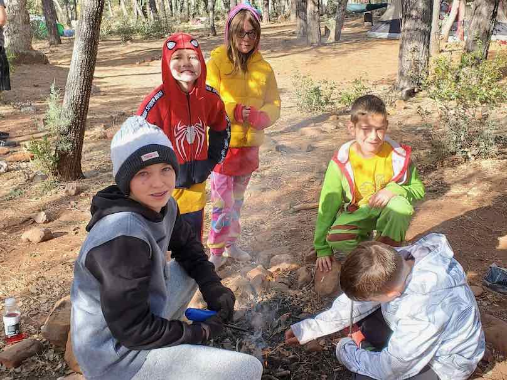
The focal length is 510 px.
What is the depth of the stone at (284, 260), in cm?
364.6
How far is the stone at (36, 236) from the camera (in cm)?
390.0
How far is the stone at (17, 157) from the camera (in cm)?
560.2
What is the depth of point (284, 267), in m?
3.54
